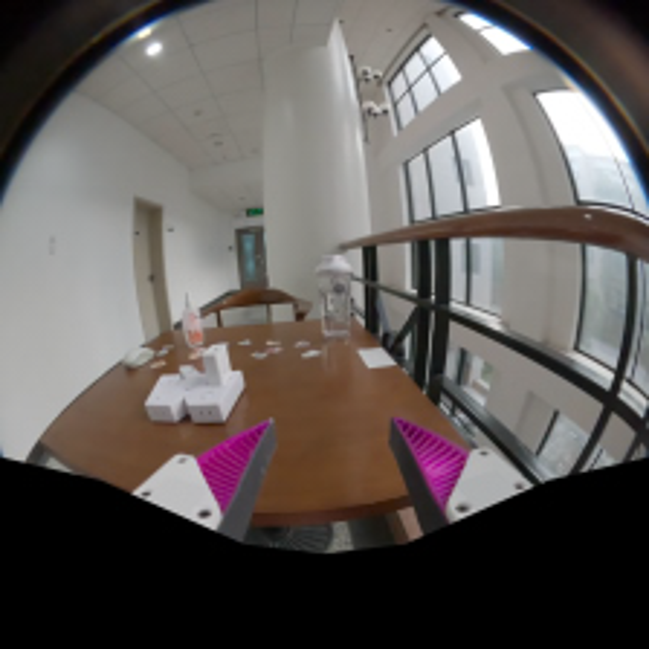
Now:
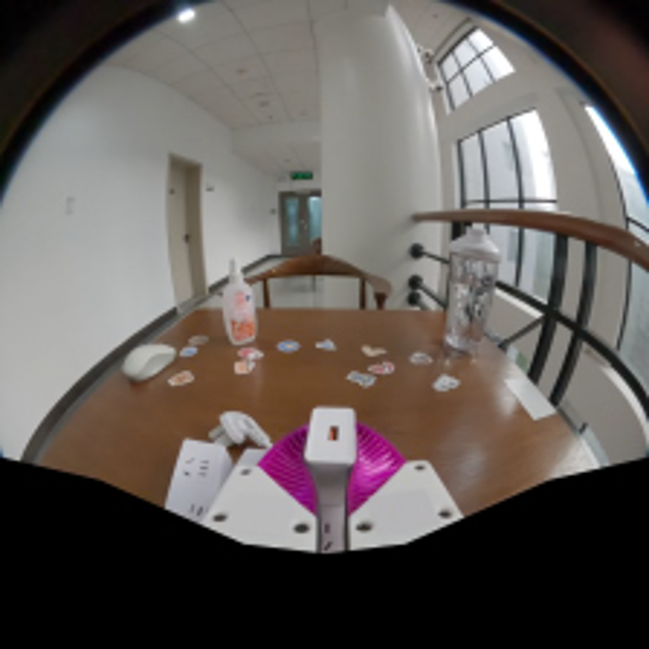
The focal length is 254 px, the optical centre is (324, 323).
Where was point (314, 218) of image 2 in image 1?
[266, 253]
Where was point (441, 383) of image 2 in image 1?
[308, 354]
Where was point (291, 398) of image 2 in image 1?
hidden
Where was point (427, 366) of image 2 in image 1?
[304, 347]
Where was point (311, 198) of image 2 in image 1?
[265, 233]
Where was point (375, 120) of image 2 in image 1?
[305, 163]
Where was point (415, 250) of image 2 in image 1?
hidden
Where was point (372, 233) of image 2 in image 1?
[306, 264]
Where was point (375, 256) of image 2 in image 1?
[310, 284]
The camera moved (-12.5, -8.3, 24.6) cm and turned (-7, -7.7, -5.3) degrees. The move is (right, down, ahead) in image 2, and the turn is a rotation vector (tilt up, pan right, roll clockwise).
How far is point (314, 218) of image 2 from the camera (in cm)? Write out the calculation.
Match in image 1: (266, 253)
Lens distortion: too large to triangulate
Depth ≈ 677.7 cm
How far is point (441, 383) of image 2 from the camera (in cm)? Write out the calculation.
Match in image 1: (308, 354)
Lens distortion: too large to triangulate
Depth ≈ 31.7 cm
